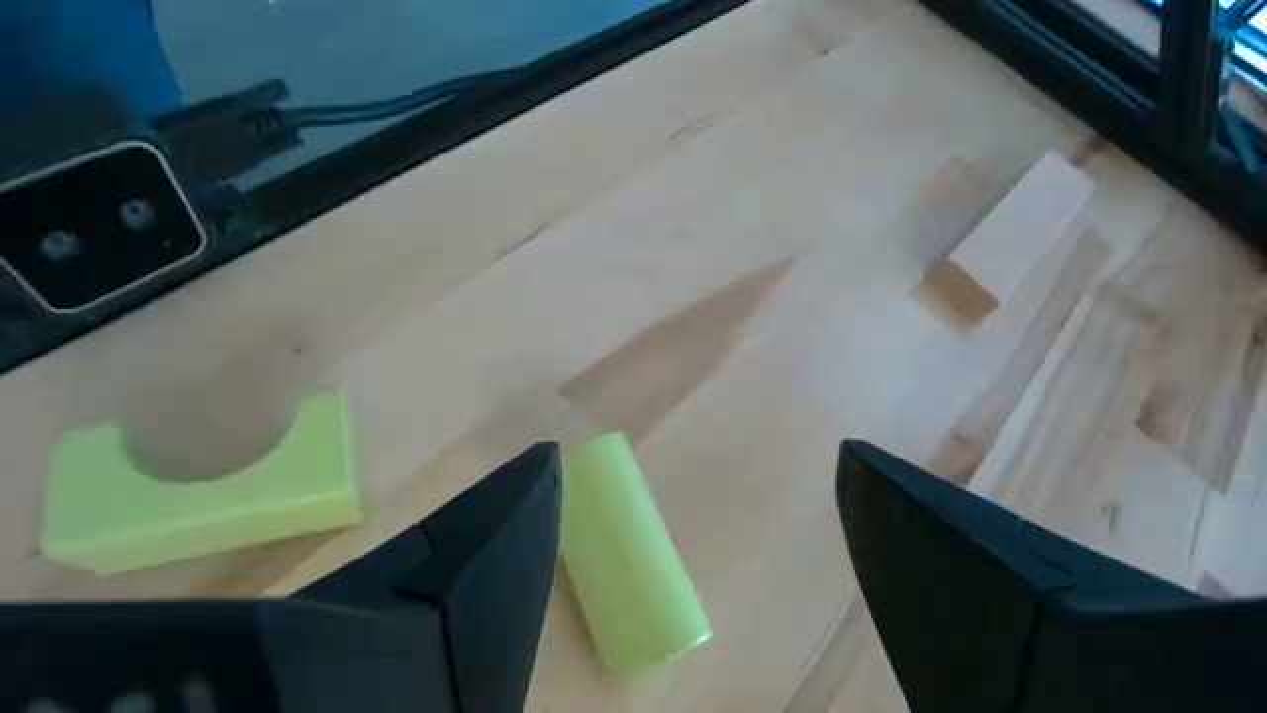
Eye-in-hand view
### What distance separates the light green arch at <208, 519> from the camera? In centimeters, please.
14.6 cm

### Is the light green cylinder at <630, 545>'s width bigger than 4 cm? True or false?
False

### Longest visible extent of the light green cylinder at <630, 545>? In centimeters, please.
5.9 cm

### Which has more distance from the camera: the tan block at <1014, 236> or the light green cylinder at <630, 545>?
The tan block

